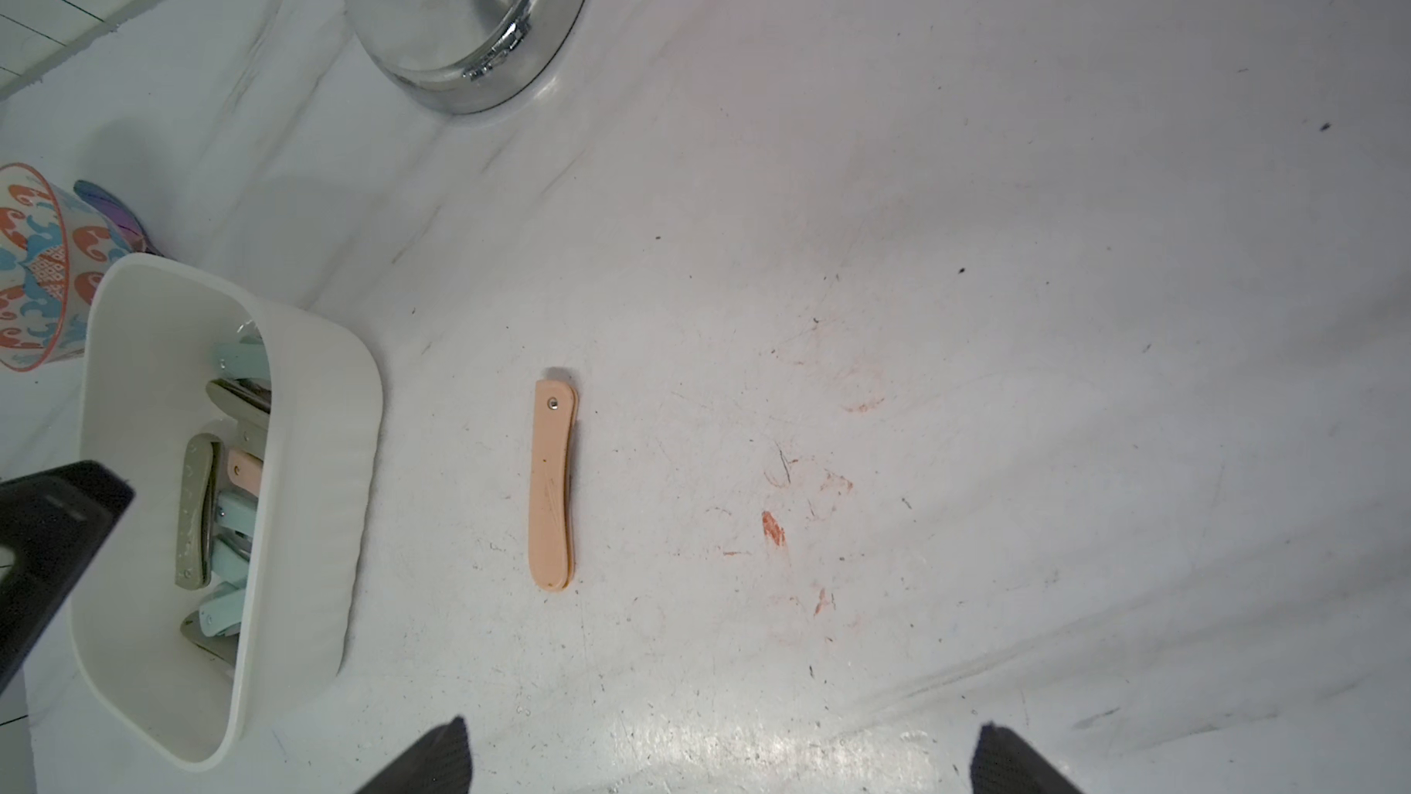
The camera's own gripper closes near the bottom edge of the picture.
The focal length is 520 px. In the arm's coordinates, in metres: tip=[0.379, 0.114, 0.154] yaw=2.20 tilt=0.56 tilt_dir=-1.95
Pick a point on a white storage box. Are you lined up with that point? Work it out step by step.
White storage box: at (167, 309)
Spot straight below the gripper: (824, 586)
Gap right in the image: about -0.376 m
Gap up in the image: about 0.130 m
Image right, in the arm's axes = (cos(yaw), sin(yaw)) = (cos(2.20), sin(2.20)) = (-0.589, 0.808)
Image up, in the arm's axes = (-sin(yaw), cos(yaw)) = (-0.808, -0.589)
Move = gap right * image right + gap up * image up = -0.376 * (-0.589, 0.808) + 0.130 * (-0.808, -0.589) = (0.116, -0.380) m
Target = tip + move = (0.379, 0.114) + (0.116, -0.380) = (0.495, -0.266) m
Distance to move = sqrt(0.116^2 + (-0.380)^2) = 0.397 m
Lined up (within 0.02 m)? 0.397 >= 0.02, so no
